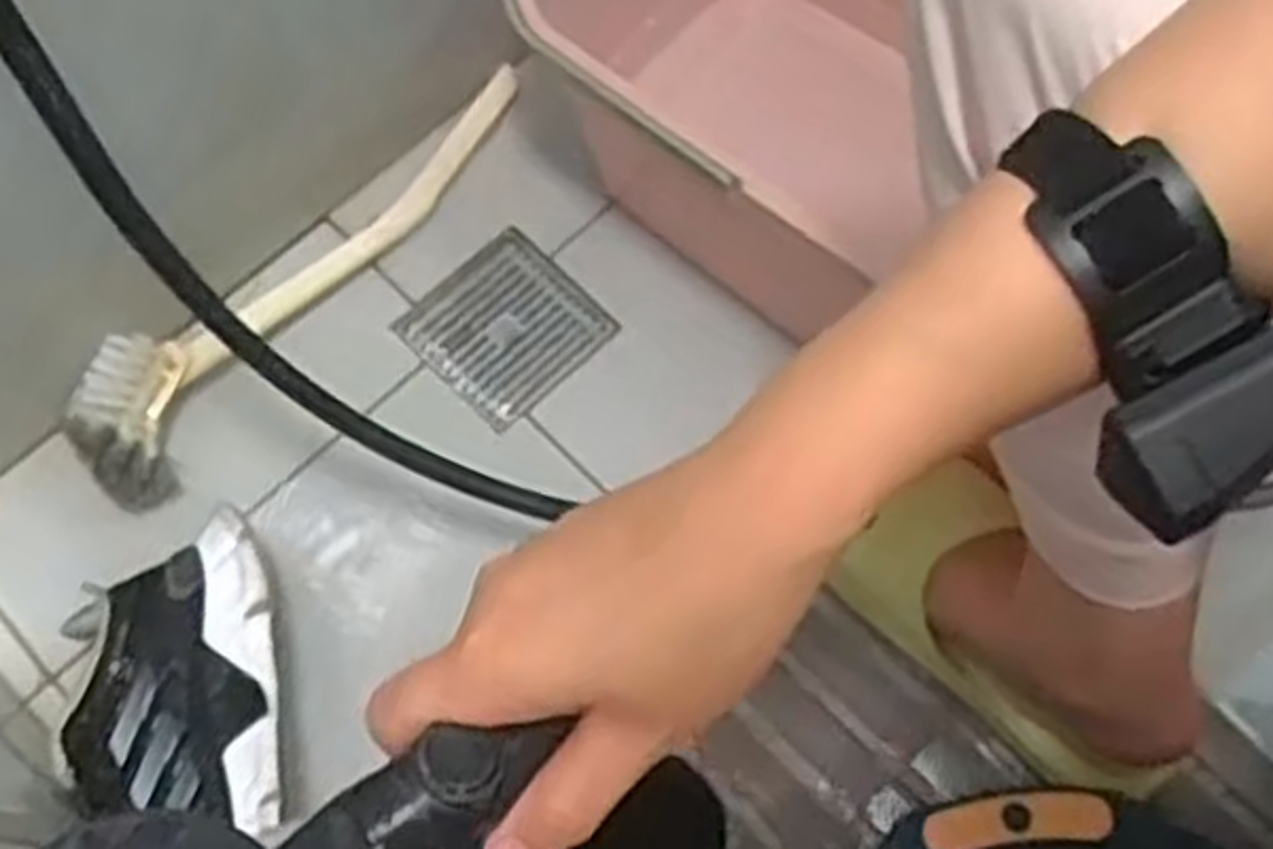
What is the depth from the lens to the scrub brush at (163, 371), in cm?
88.3
